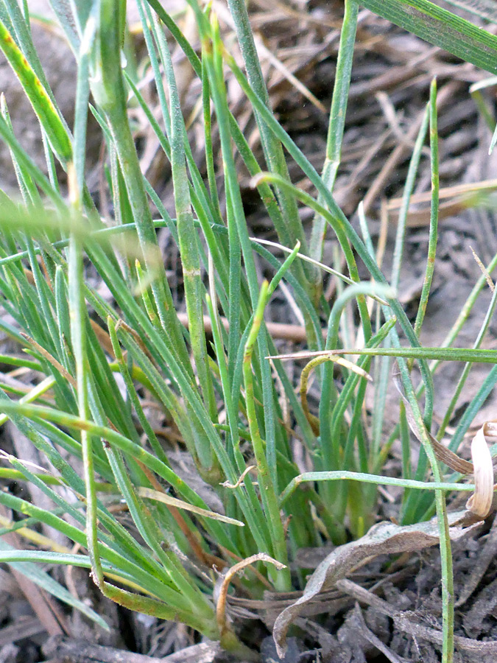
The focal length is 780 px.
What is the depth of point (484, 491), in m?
0.15
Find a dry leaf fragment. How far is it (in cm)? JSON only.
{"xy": [359, 554], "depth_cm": 17.5}
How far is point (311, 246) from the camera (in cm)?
19.1
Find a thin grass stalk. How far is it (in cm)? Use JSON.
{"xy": [188, 242], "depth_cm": 15.3}
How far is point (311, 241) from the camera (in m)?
0.19
